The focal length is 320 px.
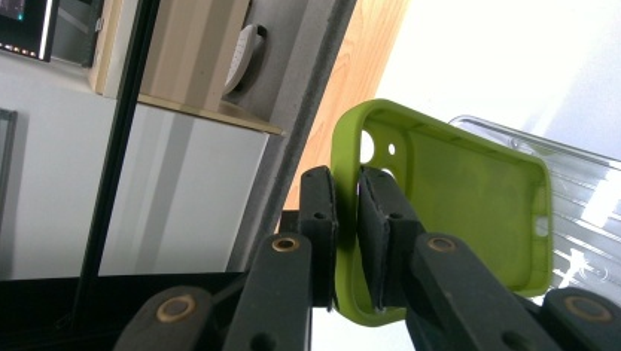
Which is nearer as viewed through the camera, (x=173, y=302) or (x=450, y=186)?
(x=173, y=302)

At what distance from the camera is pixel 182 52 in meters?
1.142

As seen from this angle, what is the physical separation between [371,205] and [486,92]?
0.626ft

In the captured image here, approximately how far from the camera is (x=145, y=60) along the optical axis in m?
0.806

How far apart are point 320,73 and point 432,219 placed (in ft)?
4.233

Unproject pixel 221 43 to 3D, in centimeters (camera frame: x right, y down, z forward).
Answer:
(-33.7, -49.7, 121.3)

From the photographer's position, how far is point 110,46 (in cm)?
99.8

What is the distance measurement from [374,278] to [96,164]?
1251 mm

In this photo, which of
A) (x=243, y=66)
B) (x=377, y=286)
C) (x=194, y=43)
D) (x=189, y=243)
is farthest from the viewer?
(x=243, y=66)

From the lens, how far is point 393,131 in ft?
0.483

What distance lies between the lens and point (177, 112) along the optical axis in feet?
3.938

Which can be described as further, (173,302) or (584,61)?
(584,61)

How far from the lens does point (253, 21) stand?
1827 mm

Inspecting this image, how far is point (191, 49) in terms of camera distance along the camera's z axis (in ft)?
3.793

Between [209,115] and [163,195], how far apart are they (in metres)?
0.365

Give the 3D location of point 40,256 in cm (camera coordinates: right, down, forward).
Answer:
(-91.8, 27.7, 109.2)

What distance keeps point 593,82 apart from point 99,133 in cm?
122.9

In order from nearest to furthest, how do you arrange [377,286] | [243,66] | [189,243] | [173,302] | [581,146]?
[173,302] < [377,286] < [581,146] < [189,243] < [243,66]

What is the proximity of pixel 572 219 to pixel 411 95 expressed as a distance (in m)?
0.144

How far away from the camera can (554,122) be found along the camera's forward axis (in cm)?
19.3

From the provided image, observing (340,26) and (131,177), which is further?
(340,26)

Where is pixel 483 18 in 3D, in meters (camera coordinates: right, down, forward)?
(0.126, -0.114, 0.233)

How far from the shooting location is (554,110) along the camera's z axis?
0.637ft
